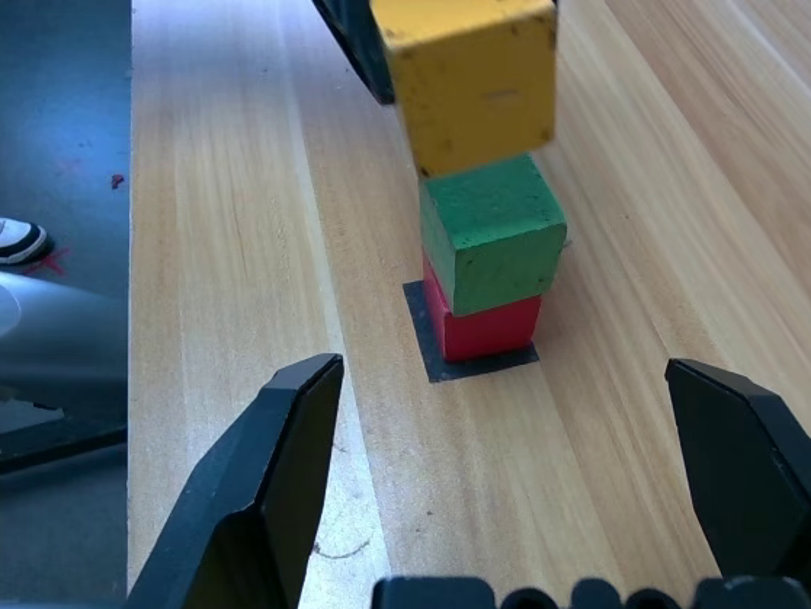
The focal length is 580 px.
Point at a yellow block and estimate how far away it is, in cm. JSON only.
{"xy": [473, 61], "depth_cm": 13.3}
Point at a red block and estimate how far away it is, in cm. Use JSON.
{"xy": [496, 330], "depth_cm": 23.3}
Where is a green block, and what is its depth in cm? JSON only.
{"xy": [491, 221], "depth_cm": 18.4}
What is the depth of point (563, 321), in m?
0.259
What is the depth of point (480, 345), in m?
0.239
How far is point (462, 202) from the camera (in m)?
0.188
